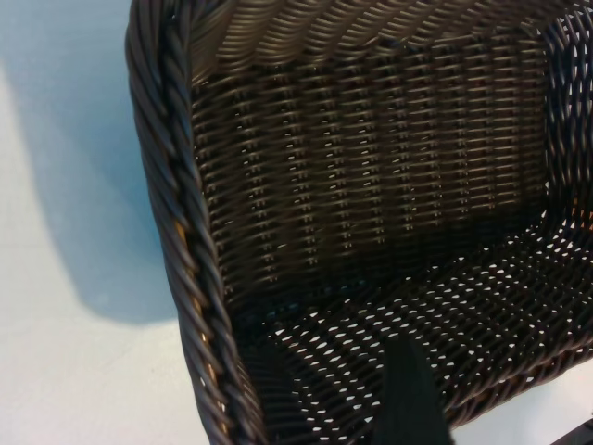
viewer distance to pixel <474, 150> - 0.184 m
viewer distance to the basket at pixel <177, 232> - 0.100 m
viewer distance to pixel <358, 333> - 0.158 m
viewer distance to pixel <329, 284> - 0.170 m
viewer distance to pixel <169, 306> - 0.157 m
